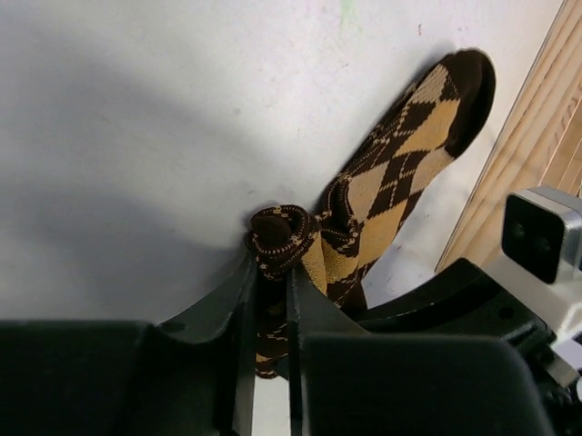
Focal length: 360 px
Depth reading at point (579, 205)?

17 centimeters.

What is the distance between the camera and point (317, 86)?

15 centimeters.

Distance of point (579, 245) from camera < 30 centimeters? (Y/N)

Y.

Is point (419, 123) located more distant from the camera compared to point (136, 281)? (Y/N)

Y.

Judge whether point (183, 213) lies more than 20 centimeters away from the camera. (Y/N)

N.

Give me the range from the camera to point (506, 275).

20 centimeters.

